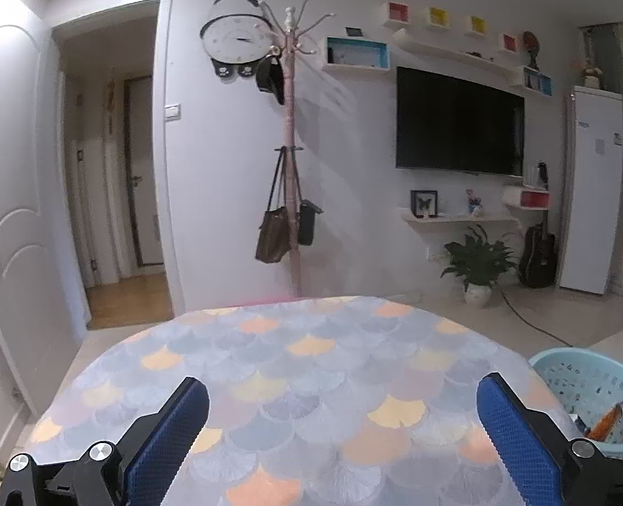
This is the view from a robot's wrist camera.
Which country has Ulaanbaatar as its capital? Mongolia
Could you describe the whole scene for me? A table with a pastel scale-patterned cover fills the foreground, with two blue-padded gripper jaws reaching in from the lower corners. Behind it is a white-walled room with a coat rack, a wall-mounted television, small shelves, a potted plant, a guitar and a tall white fridge-like unit. An open doorway on the left leads to another area with a wooden floor.
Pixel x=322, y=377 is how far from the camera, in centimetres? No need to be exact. 35 cm
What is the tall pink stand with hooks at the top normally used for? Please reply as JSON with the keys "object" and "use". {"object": "coat rack", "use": "hanging coats, hats and bags"}
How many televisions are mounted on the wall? There is one television on the wall.
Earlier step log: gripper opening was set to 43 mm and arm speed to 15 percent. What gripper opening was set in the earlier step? 43 mm
